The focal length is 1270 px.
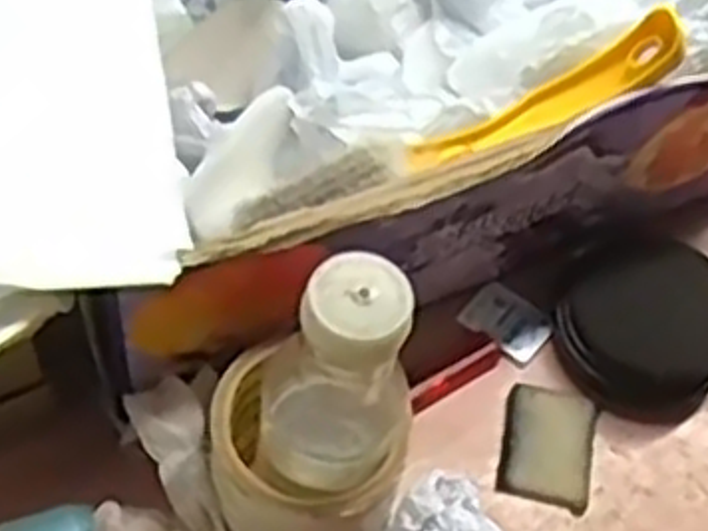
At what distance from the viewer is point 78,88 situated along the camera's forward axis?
54.8cm

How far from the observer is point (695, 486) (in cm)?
63.9

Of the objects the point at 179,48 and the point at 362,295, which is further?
the point at 179,48

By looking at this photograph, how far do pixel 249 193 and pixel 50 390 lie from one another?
0.453ft

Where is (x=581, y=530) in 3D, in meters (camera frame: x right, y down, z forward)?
(0.112, 0.130, 0.623)

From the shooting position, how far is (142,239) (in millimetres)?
502

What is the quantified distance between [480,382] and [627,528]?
103 millimetres

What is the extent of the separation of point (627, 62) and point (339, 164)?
0.14 m

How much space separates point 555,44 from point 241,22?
0.549 ft

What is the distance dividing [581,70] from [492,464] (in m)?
0.20

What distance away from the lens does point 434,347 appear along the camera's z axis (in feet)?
2.22

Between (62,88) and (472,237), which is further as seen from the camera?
(472,237)

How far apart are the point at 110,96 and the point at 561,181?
0.722 ft

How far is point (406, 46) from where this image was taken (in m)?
0.66

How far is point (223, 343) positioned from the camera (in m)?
0.60

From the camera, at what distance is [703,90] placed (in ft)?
1.97

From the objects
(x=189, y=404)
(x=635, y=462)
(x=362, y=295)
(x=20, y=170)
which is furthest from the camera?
(x=635, y=462)

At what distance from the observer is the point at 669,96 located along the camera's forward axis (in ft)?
1.94

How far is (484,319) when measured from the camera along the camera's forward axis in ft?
2.22

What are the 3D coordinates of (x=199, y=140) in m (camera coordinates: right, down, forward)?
(-0.081, -0.066, 0.672)

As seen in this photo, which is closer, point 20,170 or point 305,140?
point 20,170

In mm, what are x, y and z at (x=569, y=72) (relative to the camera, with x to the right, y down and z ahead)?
(102, -91, 604)

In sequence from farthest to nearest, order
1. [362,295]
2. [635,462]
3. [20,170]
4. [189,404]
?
1. [635,462]
2. [189,404]
3. [20,170]
4. [362,295]
